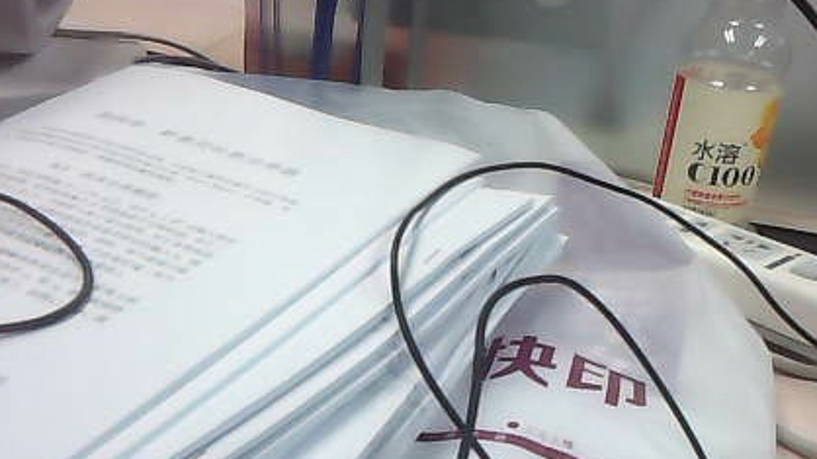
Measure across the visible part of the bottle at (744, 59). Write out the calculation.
Physical size ~ 5.4 cm
Endpoints: (693, 47), (784, 70)
Apparent size = sqrt((784 - 693)**2 + (70 - 47)**2) = 94 px
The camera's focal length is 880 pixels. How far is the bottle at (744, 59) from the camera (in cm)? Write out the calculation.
Distance from the camera = focal length * physical size / apparent size = 880 * 5.4 / 94 = 50.6 cm
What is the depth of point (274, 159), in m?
0.392
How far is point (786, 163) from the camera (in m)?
0.645
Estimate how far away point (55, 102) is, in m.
0.425
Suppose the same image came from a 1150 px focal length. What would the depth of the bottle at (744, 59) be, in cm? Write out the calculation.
Distance from the camera = focal length * physical size / apparent size = 1150 * 5.4 / 94 = 66.1 cm
